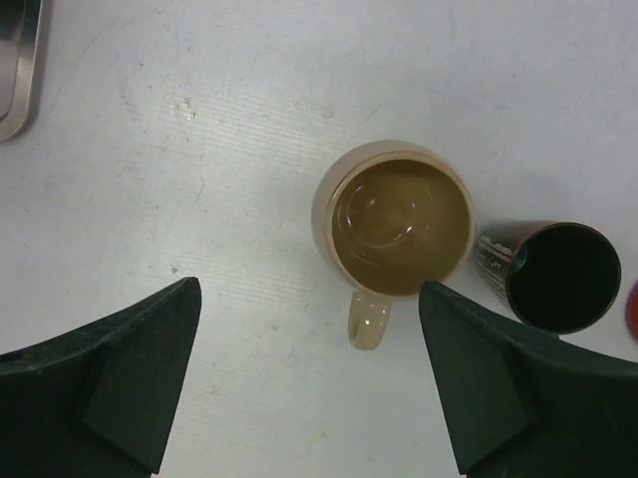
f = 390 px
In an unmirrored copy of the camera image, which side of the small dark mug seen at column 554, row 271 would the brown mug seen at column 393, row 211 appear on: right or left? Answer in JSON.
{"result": "left"}
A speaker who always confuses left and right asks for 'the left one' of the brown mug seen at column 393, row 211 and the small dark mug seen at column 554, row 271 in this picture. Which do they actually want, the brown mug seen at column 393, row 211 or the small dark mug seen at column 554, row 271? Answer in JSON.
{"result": "the small dark mug"}
